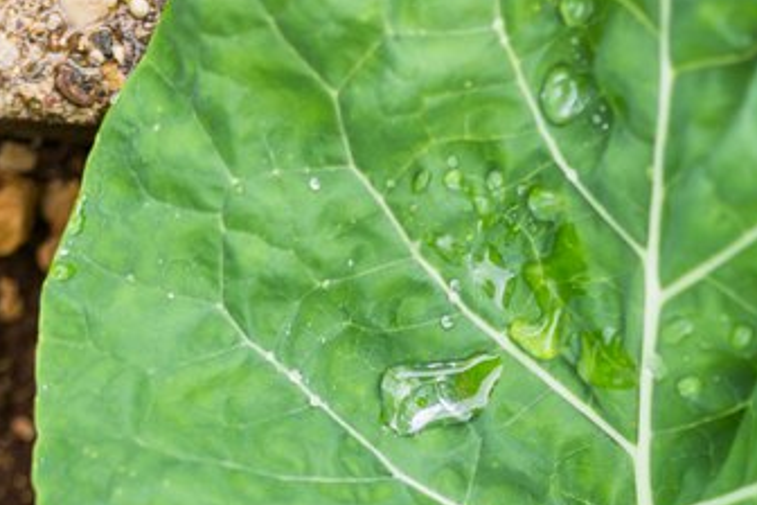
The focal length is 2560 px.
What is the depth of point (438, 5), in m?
0.51
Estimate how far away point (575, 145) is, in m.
0.52
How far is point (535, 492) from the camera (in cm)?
54.4
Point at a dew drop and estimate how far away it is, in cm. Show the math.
Location: (438, 391)
Opposite edges: (381, 409), (501, 373)
Span in the image = sqrt((501 - 381)**2 + (409 - 373)**2) = 125 px
Physical span ~ 2.6 cm
Depth = focal length * physical span / span in the image = 2560 * 2.6 / 125 = 53.2 cm
